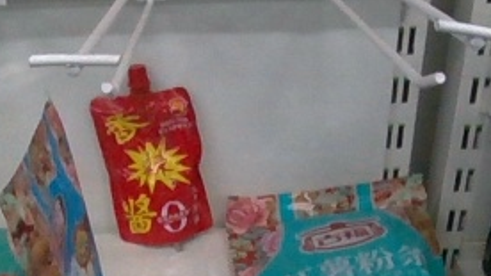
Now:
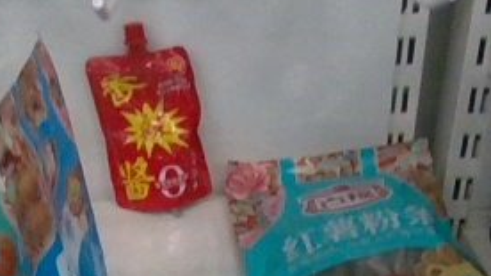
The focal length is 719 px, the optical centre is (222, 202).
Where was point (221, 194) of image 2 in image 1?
[221, 228]
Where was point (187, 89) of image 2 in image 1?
[189, 128]
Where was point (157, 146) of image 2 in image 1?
[159, 183]
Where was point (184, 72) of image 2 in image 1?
[185, 111]
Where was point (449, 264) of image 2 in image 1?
out of view
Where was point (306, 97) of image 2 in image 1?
[304, 134]
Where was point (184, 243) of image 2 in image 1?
out of view
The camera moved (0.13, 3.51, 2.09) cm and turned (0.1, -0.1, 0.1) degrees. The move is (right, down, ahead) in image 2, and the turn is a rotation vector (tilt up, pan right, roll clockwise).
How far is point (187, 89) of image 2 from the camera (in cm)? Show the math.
Same point in image 1: (189, 128)
Lens distortion: small
Corrected for the turn = (189, 128) rotated by (-0.1, 0.1, -0.1) degrees = (190, 129)
Disparity in y = 129 - 89 = 40 px
Pixels from centre = 129 - 202 = -73 px
Depth = (focal length · move down - pixels from centre · move ahead) / disparity = (719 · 3.51 - (-73) · 2.09) / 40 = (2523.69 - (-152.57)) / 40 = 2676.26 / 40 = 66.9 cm
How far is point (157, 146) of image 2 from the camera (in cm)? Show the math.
Same point in image 1: (159, 183)
Lens distortion: small
Corrected for the turn = (159, 183) rotated by (-0.1, 0.1, -0.1) degrees = (160, 184)
Disparity in y = 184 - 146 = 38 px
Pixels from centre = 184 - 202 = -18 px
Depth = (focal length · move down - pixels from centre · move ahead) / disparity = (719 · 3.51 - (-18) · 2.09) / 38 = (2523.69 - (-37.62)) / 38 = 2561.31 / 38 = 67.4 cm
